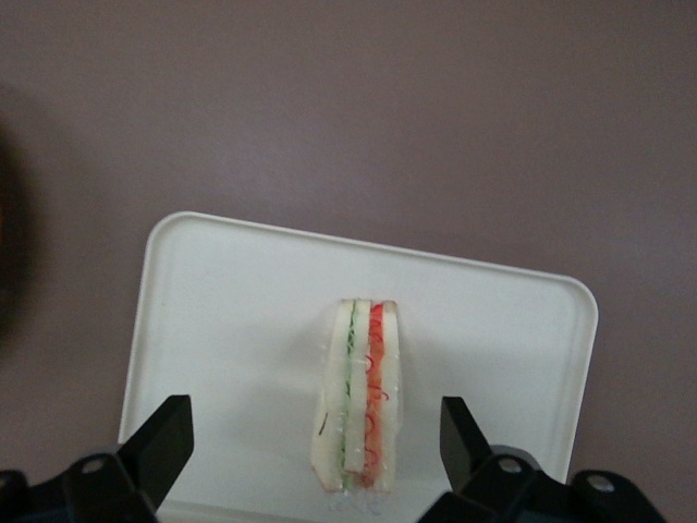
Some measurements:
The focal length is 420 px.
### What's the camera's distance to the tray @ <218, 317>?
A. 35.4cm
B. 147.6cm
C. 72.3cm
A. 35.4cm

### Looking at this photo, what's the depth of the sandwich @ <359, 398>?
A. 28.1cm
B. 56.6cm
A. 28.1cm

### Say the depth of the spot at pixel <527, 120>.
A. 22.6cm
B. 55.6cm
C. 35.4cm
C. 35.4cm

